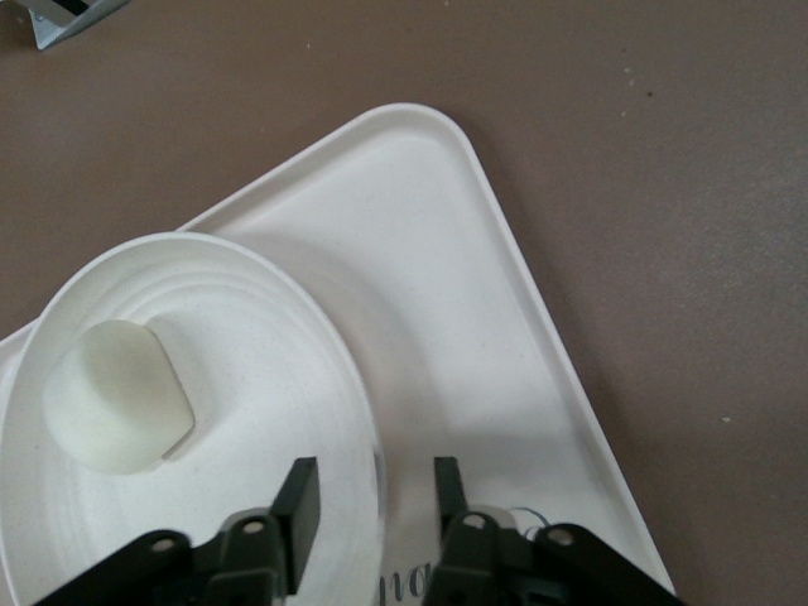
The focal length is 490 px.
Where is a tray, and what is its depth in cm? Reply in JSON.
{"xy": [442, 279], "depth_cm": 18.3}
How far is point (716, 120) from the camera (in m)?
0.158
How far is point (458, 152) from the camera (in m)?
0.180
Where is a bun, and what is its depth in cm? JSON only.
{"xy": [118, 395], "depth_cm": 19.3}
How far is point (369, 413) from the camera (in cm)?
18.5
